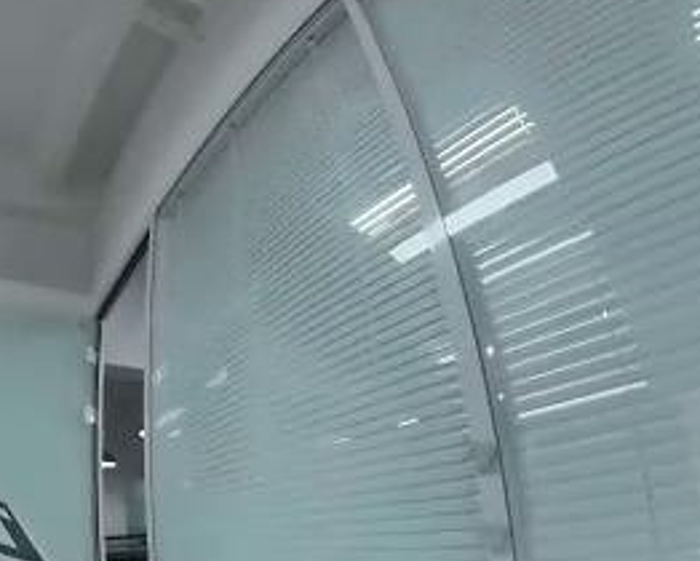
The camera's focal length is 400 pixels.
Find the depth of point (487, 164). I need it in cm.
63.9cm
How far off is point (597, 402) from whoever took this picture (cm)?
42.0cm
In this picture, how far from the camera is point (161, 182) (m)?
1.618m
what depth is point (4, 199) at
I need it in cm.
217.6cm
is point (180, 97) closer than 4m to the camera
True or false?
true
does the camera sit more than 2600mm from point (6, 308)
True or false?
false
